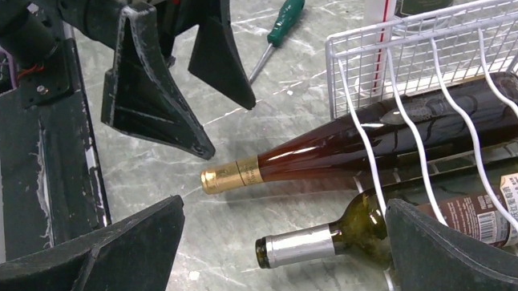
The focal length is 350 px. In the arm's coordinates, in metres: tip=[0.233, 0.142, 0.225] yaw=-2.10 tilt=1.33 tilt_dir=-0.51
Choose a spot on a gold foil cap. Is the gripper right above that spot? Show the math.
Gold foil cap: at (228, 176)
Spot straight below the gripper: (315, 280)
Error right in the picture ≈ -0.081 m
Error up in the picture ≈ 0.095 m
Picture right, in the arm's axes = (cos(yaw), sin(yaw)) = (cos(-2.10), sin(-2.10)) = (-0.505, -0.863)
Picture up, in the arm's axes = (-sin(yaw), cos(yaw)) = (0.863, -0.505)
Move = error right × picture right + error up × picture up = -0.081 × (-0.505, -0.863) + 0.095 × (0.863, -0.505) = (0.123, 0.022) m
Target = tip + move = (0.233, 0.142) + (0.123, 0.022) = (0.356, 0.164) m
Distance to move = √(0.123² + 0.022²) = 0.125 m
Lined up (within 0.02 m)? 0.125 ≥ 0.02, so no
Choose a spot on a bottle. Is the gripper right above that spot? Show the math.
Bottle: at (325, 153)
Spot straight below the gripper: (315, 280)
Error right in the picture ≈ 0.018 m
Error up in the picture ≈ 0.110 m
Picture right, in the arm's axes = (cos(yaw), sin(yaw)) = (cos(-2.10), sin(-2.10)) = (-0.505, -0.863)
Picture up, in the arm's axes = (-sin(yaw), cos(yaw)) = (0.863, -0.505)
Move = error right × picture right + error up × picture up = 0.018 × (-0.505, -0.863) + 0.110 × (0.863, -0.505) = (0.086, -0.071) m
Target = tip + move = (0.233, 0.142) + (0.086, -0.071) = (0.319, 0.071) m
Distance to move = √(0.086² + (-0.071)²) = 0.112 m
Lined up (within 0.02 m)? 0.112 ≥ 0.02, so no
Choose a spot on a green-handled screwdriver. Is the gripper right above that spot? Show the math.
Green-handled screwdriver: at (293, 6)
Spot straight below the gripper: (315, 280)
Error right in the picture ≈ -0.019 m
Error up in the picture ≈ 0.358 m
Picture right, in the arm's axes = (cos(yaw), sin(yaw)) = (cos(-2.10), sin(-2.10)) = (-0.505, -0.863)
Picture up, in the arm's axes = (-sin(yaw), cos(yaw)) = (0.863, -0.505)
Move = error right × picture right + error up × picture up = -0.019 × (-0.505, -0.863) + 0.358 × (0.863, -0.505) = (0.319, -0.164) m
Target = tip + move = (0.233, 0.142) + (0.319, -0.164) = (0.552, -0.022) m
Distance to move = √(0.319² + (-0.164)²) = 0.359 m
Lined up (within 0.02 m)? 0.359 ≥ 0.02, so no
